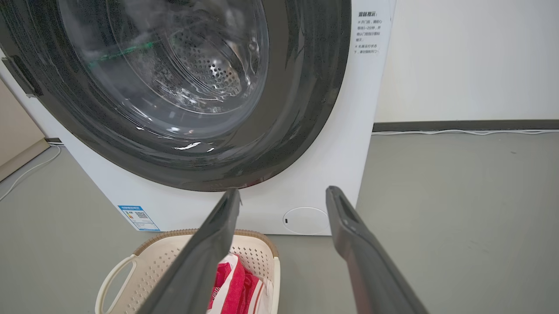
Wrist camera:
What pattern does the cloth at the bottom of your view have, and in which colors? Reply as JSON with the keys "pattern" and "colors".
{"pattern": "stripes", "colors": ["red", "white"]}
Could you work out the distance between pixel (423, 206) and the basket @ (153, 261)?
26.9 in.
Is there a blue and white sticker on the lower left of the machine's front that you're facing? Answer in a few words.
Yes, there is.
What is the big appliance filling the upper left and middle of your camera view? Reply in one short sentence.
It is a front-loading washing machine.
